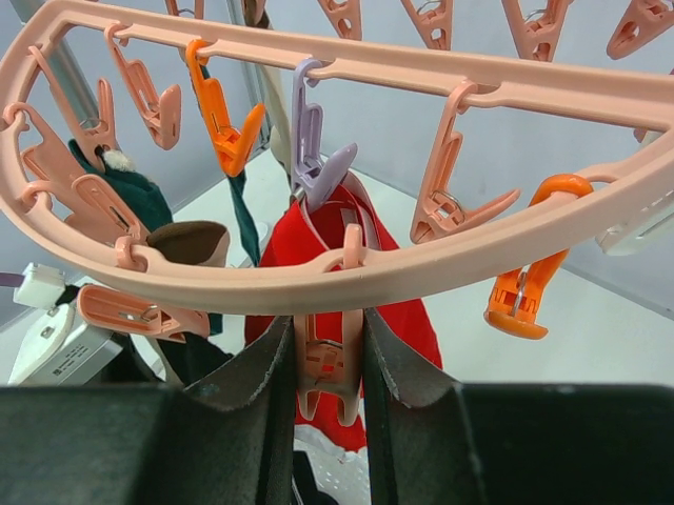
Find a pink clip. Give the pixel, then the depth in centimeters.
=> [326, 380], 13cm
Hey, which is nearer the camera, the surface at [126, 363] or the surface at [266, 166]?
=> the surface at [126, 363]
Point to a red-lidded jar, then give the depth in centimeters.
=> no red-lidded jar visible
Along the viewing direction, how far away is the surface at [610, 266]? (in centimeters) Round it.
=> approximately 58cm
